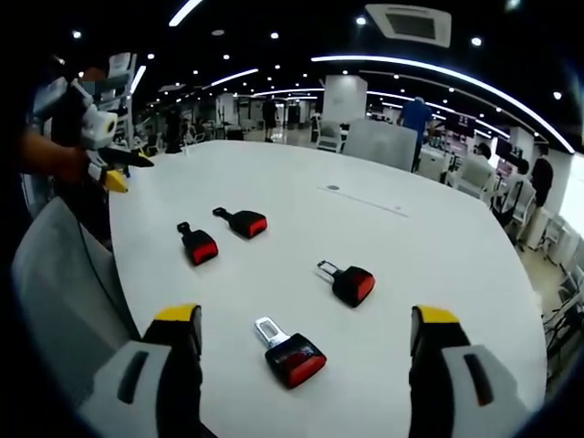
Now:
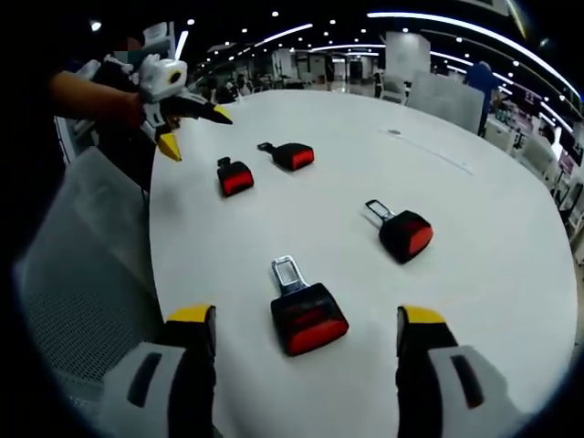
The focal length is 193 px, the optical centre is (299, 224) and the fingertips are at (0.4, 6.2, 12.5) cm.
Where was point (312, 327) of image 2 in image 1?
[302, 363]
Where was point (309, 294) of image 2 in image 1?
[292, 342]
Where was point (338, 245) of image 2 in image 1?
[301, 302]
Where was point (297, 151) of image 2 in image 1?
[253, 220]
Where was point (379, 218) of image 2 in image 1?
[330, 276]
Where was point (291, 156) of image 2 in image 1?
[248, 225]
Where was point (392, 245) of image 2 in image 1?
[344, 295]
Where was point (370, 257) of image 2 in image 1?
[327, 307]
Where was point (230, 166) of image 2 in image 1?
[192, 234]
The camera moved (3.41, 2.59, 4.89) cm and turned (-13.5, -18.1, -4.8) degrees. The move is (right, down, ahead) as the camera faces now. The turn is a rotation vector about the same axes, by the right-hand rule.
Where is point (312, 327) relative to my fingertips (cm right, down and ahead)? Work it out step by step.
Same point in image 1: (302, 363)
Lens distortion: too large to triangulate
Depth ≈ 11.7 cm
Right of the camera ≈ 0.9 cm
Down from the camera ≈ 6.9 cm
Offset = (right, down, depth) - fingertips = (0.9, 6.9, 11.7) - (0.4, 6.2, 12.5) = (0.5, 0.7, -0.8) cm
Between the fingers? yes
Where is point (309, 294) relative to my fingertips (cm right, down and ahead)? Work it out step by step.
Same point in image 1: (292, 342)
Lens distortion: too large to triangulate
Depth ≈ 13.4 cm
Right of the camera ≈ 0.8 cm
Down from the camera ≈ 5.1 cm
Offset = (right, down, depth) - fingertips = (0.8, 5.1, 13.4) - (0.4, 6.2, 12.5) = (0.4, -1.1, 0.9) cm
Between the fingers? maybe
